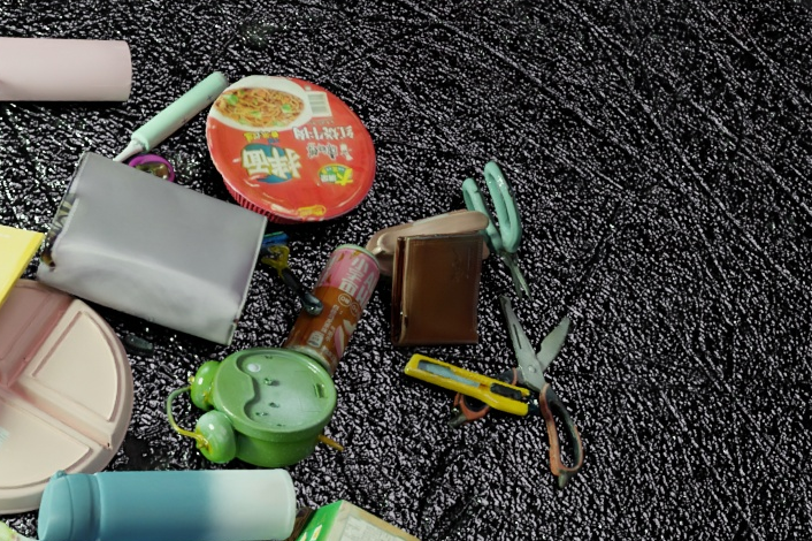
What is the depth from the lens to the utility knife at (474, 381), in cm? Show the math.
Edges: (405, 365), (528, 405)
Real size across the line of sight ≈ 13.4 cm
Size in pixels = √((528 − 405)² + (405 − 365)²) = 129 px
Focal length ≈ 1060 px
Distance from the camera = focal length × real size ÷ size in pixels = 1060 × 13.4 ÷ 129 = 110.1 cm
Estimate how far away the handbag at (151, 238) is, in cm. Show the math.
Edges: (56, 213), (250, 285)
Real size across the line of sight ≈ 20.1 cm
Size in pixels = √((250 − 56)² + (285 − 213)²) = 207 px
Distance from the camera = focal length × real size ÷ size in pixels = 1060 × 20.1 ÷ 207 = 102.9 cm
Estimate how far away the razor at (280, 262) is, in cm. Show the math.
Edges: (269, 233), (311, 315)
Real size across the line of sight ≈ 9.5 cm
Size in pixels = √((311 − 269)² + (315 − 233)²) = 92 px
Distance from the camera = focal length × real size ÷ size in pixels = 1060 × 9.5 ÷ 92 = 109.5 cm
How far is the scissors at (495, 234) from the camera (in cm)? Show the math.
Edges: (472, 178), (523, 296)
Real size across the line of sight ≈ 14.3 cm
Size in pixels = √((523 − 472)² + (296 − 178)²) = 129 px
Distance from the camera = focal length × real size ÷ size in pixels = 1060 × 14.3 ÷ 129 = 117.5 cm
